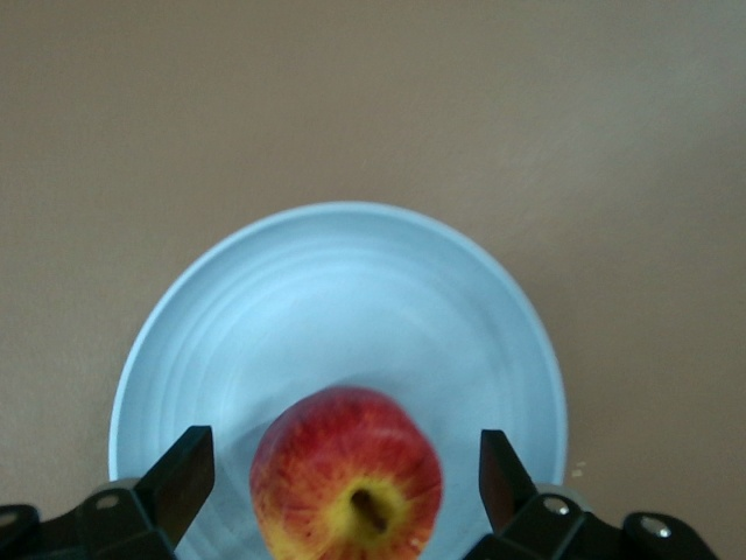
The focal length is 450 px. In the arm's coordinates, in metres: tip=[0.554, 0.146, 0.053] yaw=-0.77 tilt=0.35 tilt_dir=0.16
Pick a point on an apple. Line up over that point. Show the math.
Apple: pixel (345, 481)
Spot straight below the gripper: (348, 456)
Error right in the picture ≈ -0.003 m
Error up in the picture ≈ -0.006 m
Picture right, in the arm's axes = (cos(yaw), sin(yaw)) = (cos(-0.77), sin(-0.77)) = (0.718, -0.696)
Picture up, in the arm's axes = (-sin(yaw), cos(yaw)) = (0.696, 0.718)
Move = error right × picture right + error up × picture up = -0.003 × (0.718, -0.696) + (-0.006) × (0.696, 0.718) = (-0.006, -0.002) m
Target = tip + move = (0.554, 0.146) + (-0.006, -0.002) = (0.548, 0.144) m
Length of the move = √((-0.006)² + (-0.002)²) = 0.006 m
Lined up before the move (within 0.02 m)? 0.006 < 0.02, so yes
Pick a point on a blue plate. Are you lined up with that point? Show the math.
Blue plate: pixel (366, 294)
Spot straight below the gripper: (348, 456)
Error right in the picture ≈ 0.017 m
Error up in the picture ≈ 0.068 m
Picture right, in the arm's axes = (cos(yaw), sin(yaw)) = (cos(-0.77), sin(-0.77)) = (0.718, -0.696)
Picture up, in the arm's axes = (-sin(yaw), cos(yaw)) = (0.696, 0.718)
Move = error right × picture right + error up × picture up = 0.017 × (0.718, -0.696) + 0.068 × (0.696, 0.718) = (0.060, 0.037) m
Target = tip + move = (0.554, 0.146) + (0.060, 0.037) = (0.614, 0.183) m
Length of the move = √(0.060² + 0.037²) = 0.070 m
Lined up (within 0.02 m)? 0.070 ≥ 0.02, so no
